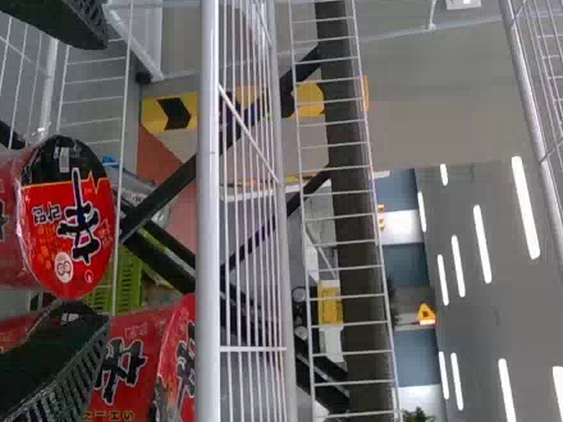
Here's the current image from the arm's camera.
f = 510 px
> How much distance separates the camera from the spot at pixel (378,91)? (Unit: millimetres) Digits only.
1623
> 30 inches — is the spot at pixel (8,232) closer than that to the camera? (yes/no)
Yes.
